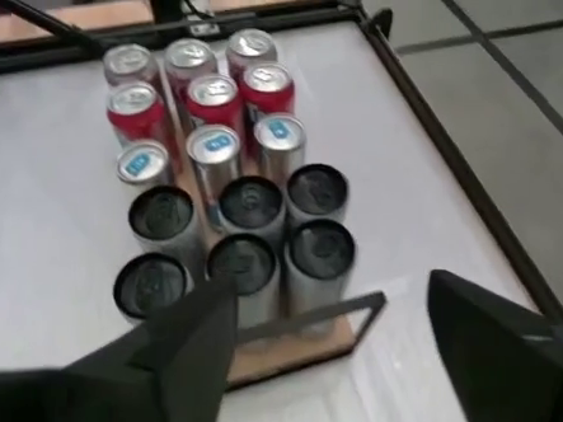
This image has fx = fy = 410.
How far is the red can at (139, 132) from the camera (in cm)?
45.6
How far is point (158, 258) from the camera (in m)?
0.321
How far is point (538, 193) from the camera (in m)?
1.627
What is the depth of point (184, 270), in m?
0.316
